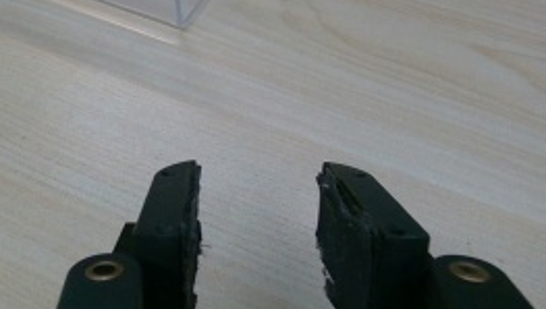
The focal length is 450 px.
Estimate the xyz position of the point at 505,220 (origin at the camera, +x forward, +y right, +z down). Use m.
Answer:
(0.157, 0.076, 0.022)

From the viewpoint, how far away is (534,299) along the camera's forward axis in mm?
144

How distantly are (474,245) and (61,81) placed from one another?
0.522 feet

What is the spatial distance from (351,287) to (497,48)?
0.151 m

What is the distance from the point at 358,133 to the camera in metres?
0.169

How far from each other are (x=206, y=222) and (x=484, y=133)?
10.6 cm

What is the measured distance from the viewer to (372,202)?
3.33 inches

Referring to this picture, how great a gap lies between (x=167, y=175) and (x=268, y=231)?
0.198 feet

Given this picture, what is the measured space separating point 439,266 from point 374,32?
0.140m

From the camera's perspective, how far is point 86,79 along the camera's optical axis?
0.171 m

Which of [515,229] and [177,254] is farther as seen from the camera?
[515,229]

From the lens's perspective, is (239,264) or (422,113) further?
(422,113)

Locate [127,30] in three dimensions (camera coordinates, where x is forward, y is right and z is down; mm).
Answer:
(185, -61, -52)

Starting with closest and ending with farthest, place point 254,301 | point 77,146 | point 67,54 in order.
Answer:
point 254,301 → point 77,146 → point 67,54

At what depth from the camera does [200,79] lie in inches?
6.90

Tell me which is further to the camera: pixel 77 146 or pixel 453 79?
pixel 453 79

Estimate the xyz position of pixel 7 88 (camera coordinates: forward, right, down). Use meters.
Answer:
(0.166, -0.104, -0.026)

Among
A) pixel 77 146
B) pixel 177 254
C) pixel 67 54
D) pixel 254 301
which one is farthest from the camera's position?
pixel 67 54

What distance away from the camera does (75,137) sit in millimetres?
158

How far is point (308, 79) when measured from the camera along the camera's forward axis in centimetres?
17.9

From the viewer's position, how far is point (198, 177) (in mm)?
103

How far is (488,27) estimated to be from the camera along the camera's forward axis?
20.1 centimetres

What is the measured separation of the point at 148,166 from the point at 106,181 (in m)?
0.015
